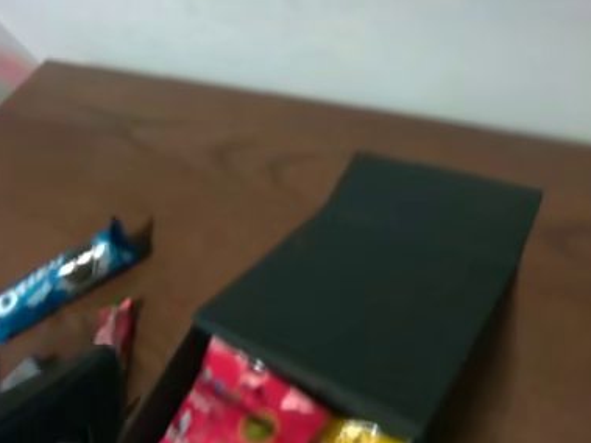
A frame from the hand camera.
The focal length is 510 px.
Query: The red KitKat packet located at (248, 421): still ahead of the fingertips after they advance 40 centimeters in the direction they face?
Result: no
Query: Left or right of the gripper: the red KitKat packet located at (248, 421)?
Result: left
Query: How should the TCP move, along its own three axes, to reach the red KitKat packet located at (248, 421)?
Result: 8.1 centimeters left / 22.3 centimeters down / 18.9 centimeters forward
